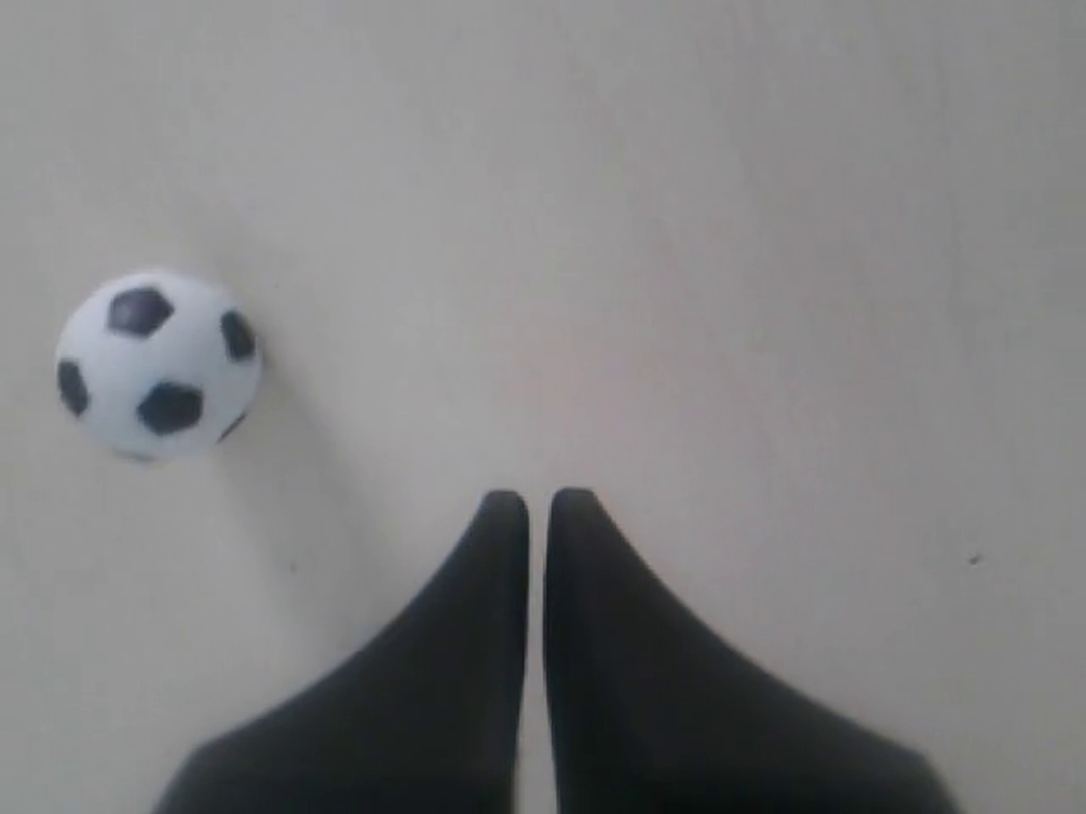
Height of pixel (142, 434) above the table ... 3 centimeters
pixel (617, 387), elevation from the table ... 0 centimeters
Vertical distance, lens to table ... 14 centimeters
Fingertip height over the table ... 4 centimeters
